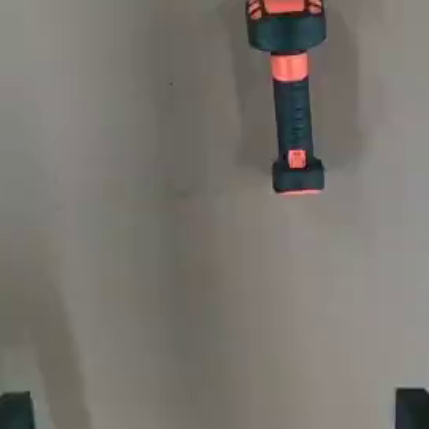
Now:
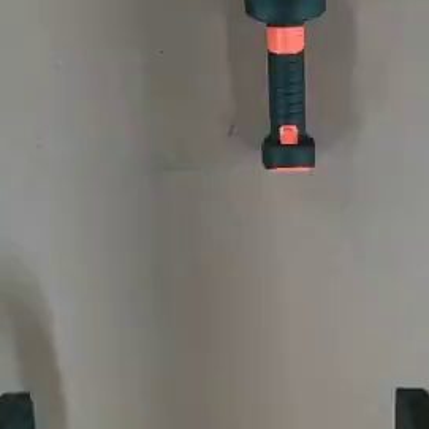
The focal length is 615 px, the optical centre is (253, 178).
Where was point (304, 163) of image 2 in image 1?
[313, 186]
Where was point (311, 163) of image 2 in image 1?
[319, 186]
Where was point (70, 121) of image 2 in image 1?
[86, 155]
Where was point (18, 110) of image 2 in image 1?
[35, 146]
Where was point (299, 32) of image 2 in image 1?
[303, 59]
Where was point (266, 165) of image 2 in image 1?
[277, 189]
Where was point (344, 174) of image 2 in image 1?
[353, 194]
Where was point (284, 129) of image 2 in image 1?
[292, 153]
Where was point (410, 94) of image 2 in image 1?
[414, 113]
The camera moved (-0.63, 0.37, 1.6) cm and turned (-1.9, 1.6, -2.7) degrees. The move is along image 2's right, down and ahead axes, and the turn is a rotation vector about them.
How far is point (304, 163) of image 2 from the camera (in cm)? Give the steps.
In image 1: (313, 186)
Lens distortion: small
Corrected for the turn = (313, 186) rotated by (1.9, -1.6, 2.7) degrees = (296, 168)
Disparity in x = 296 - 304 = -8 px, too small to triangulate
Depth by eye ≈ 54.7 cm
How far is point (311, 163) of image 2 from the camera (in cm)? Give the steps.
In image 1: (319, 186)
Lens distortion: small
Corrected for the turn = (319, 186) rotated by (1.9, -1.6, 2.7) degrees = (302, 168)
Disparity in x = 302 - 311 = -9 px, too small to triangulate
Depth by eye ≈ 54.9 cm
